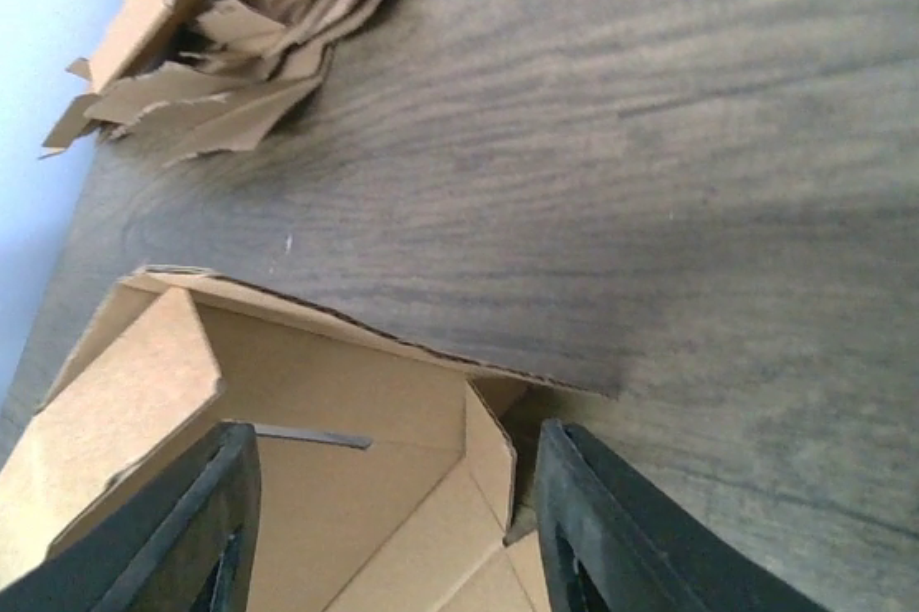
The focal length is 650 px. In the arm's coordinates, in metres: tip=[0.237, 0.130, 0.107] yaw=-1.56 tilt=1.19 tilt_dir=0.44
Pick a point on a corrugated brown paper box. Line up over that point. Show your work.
Corrugated brown paper box: at (387, 531)
Where the gripper would land: (693, 526)
Gap right in the image: about -0.099 m
Gap up in the image: about 0.007 m
Image right, in the arm's axes = (cos(yaw), sin(yaw)) = (cos(-1.56), sin(-1.56)) = (0.011, -1.000)
Image up, in the arm's axes = (-sin(yaw), cos(yaw)) = (1.000, 0.011)
Move = gap right * image right + gap up * image up = -0.099 * (0.011, -1.000) + 0.007 * (1.000, 0.011) = (0.006, 0.099) m
Goal = tip + move = (0.237, 0.130) + (0.006, 0.099) = (0.243, 0.229) m
Length of the move = sqrt(0.006^2 + 0.099^2) = 0.099 m
Lined up before moving (within 0.02 m)? 0.099 >= 0.02, so no
